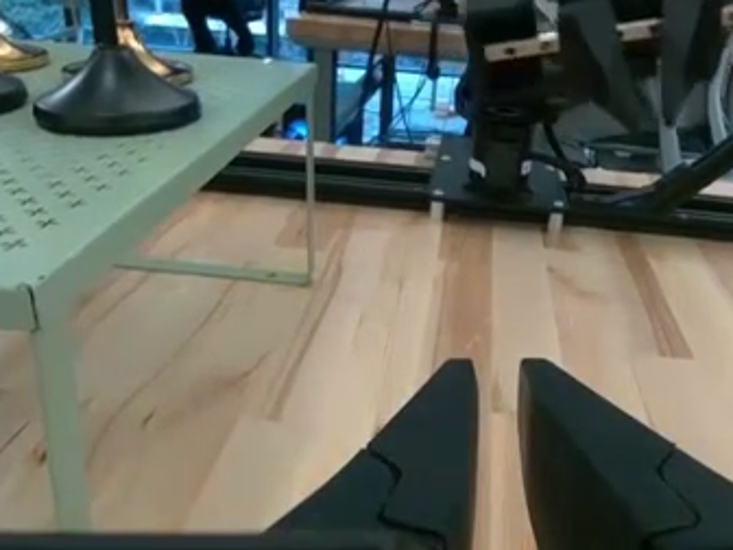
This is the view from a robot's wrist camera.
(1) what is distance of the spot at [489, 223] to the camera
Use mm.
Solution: I'd estimate 639 millimeters.
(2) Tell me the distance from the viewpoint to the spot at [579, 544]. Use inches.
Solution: Its depth is about 2.9 inches.
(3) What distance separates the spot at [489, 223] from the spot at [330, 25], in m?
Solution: My estimate is 1.415 meters.
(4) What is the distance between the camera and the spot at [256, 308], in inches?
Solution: About 19.2 inches from the camera.
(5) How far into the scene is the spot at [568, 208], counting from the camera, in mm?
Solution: About 627 millimeters from the camera.
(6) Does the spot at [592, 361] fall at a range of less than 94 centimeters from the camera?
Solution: Yep.
